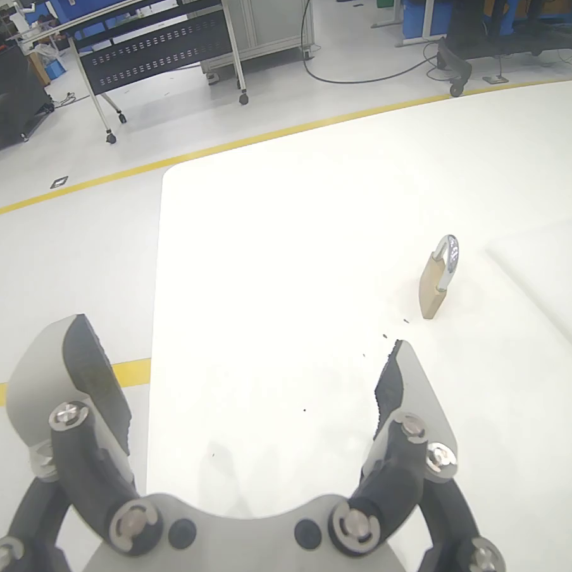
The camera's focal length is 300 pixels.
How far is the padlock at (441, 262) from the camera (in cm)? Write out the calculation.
Physical size ≈ 6.7 cm
Edge pixels: (421, 314), (453, 235)
Size in pixels = √((453 - 421)² + (314 - 235)²) = 85 px
Distance from the camera = focal length · physical size / size in pixels = 300 · 6.7 / 85 = 23.6 cm
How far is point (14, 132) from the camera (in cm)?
289.0
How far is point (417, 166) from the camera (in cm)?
35.8
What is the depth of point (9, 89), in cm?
271.6
